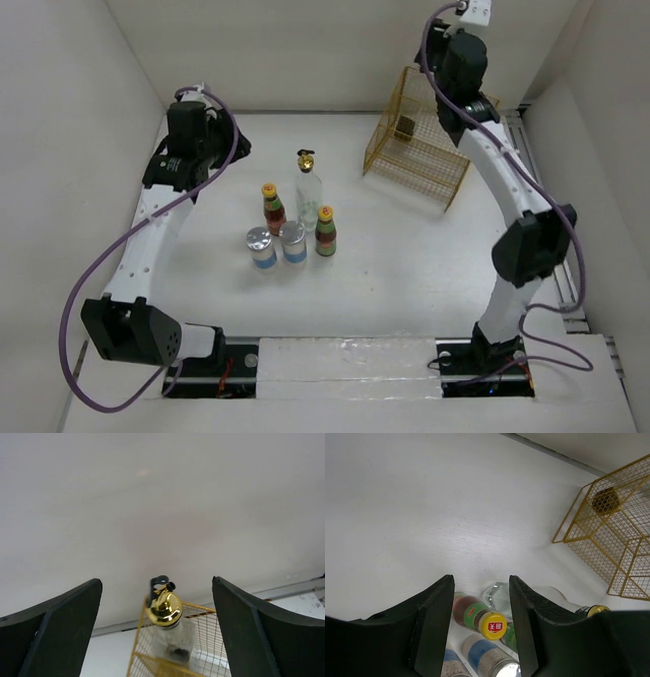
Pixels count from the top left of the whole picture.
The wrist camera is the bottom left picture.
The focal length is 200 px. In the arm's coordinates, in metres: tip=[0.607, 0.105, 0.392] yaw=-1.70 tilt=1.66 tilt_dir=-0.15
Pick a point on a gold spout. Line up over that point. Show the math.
Gold spout: pixel (165, 608)
Spot straight below the gripper: (167, 613)
Offset right in the picture ~ -0.002 m
Offset up in the picture ~ 0.004 m
Picture right, in the arm's axes = (cos(yaw), sin(yaw)) = (cos(-1.70), sin(-1.70)) = (-0.129, -0.992)
Picture up, in the arm's axes = (-sin(yaw), cos(yaw)) = (0.992, -0.129)
Move = offset right * picture right + offset up * picture up = -0.002 * (-0.129, -0.992) + 0.004 * (0.992, -0.129) = (0.004, 0.001) m
Target = tip + move = (0.607, 0.105) + (0.004, 0.001) = (0.611, 0.106) m
Length of the move = sqrt(0.004**2 + 0.001**2) = 0.004 m
Lined up already (within 0.02 m)? 0.004 < 0.02, so yes
